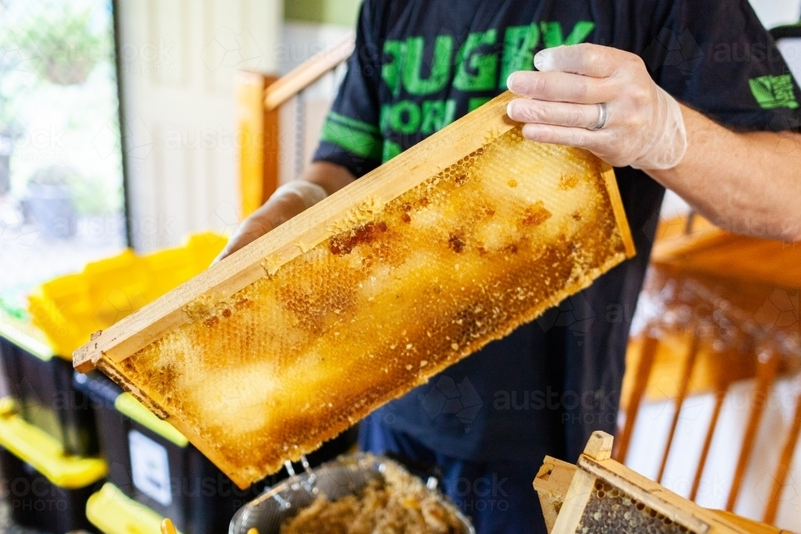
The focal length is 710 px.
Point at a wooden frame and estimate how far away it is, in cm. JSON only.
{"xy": [314, 232], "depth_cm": 61.5}
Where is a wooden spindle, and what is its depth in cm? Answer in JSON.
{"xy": [754, 419], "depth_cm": 112.3}
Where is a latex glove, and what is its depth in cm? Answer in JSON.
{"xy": [579, 113], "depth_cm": 60.8}
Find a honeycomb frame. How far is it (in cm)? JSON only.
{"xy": [418, 289], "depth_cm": 69.7}
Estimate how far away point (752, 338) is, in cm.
136.3
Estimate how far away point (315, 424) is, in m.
0.76
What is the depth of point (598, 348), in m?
0.86
